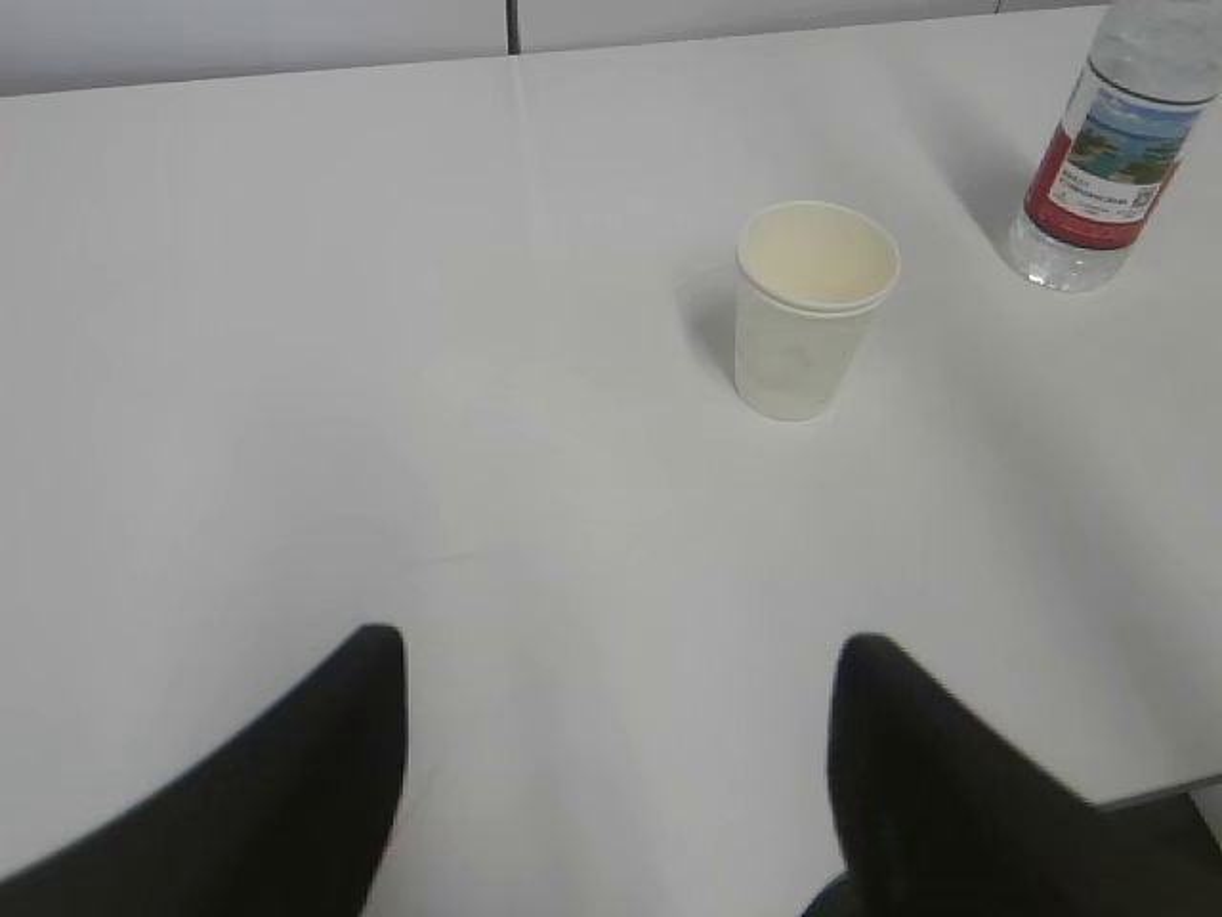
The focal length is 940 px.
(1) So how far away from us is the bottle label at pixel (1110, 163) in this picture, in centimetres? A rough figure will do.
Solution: 45 cm
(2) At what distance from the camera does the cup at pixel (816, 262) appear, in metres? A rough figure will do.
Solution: 0.44 m
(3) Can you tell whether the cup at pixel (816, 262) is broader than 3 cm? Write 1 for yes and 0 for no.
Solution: 1
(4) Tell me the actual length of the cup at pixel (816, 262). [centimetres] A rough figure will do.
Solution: 10 cm
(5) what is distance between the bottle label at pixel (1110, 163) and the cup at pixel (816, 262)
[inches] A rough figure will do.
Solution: 6 in
